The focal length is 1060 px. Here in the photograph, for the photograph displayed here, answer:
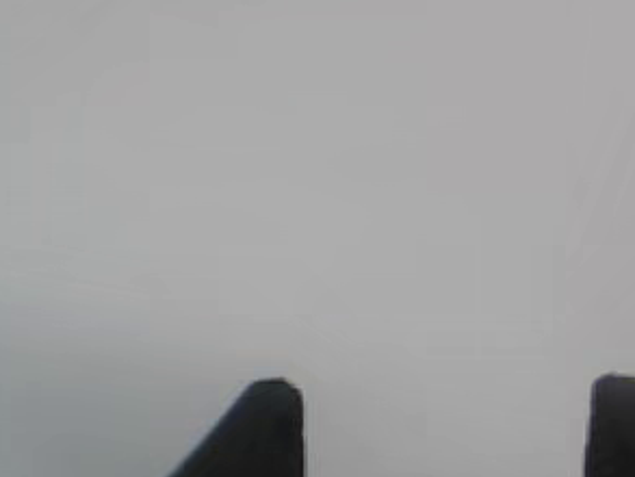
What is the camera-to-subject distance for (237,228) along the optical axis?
0.325 m

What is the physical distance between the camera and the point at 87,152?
32.1 cm

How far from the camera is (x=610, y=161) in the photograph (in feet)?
1.123

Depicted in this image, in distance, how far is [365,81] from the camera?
33.4 cm

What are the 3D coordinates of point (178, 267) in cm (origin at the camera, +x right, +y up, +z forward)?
(-4.0, -0.8, 32.1)

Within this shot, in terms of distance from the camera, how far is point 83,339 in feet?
1.038

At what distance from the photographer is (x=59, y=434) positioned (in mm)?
313

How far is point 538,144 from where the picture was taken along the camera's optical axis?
0.339 meters

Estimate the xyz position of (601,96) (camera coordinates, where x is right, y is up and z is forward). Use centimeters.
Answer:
(9.4, 4.7, 34.4)

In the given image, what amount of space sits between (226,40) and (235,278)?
0.073 metres

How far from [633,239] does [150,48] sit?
165mm

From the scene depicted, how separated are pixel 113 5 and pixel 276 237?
0.085 metres

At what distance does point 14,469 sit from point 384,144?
14.1 cm

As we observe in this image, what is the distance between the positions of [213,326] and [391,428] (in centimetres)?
6.2

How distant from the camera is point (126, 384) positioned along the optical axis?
12.47 inches

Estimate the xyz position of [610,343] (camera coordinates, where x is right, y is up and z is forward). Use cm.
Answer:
(9.4, -3.4, 33.7)

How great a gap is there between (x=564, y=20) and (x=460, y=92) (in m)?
0.045

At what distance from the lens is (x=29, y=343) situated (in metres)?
0.314
